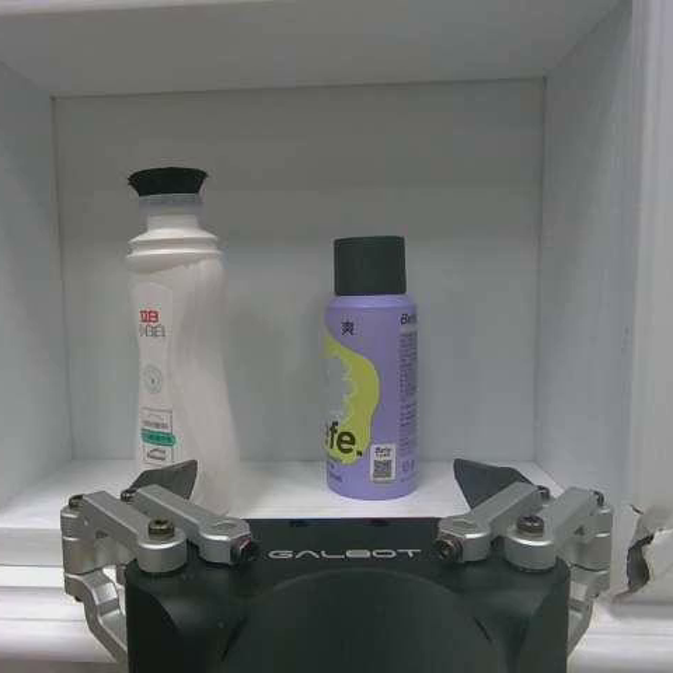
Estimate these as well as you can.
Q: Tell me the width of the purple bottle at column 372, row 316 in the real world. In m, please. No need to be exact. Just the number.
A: 0.04
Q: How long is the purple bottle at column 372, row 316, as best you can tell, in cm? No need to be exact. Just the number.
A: 12
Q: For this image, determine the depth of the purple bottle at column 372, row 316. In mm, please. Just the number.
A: 245
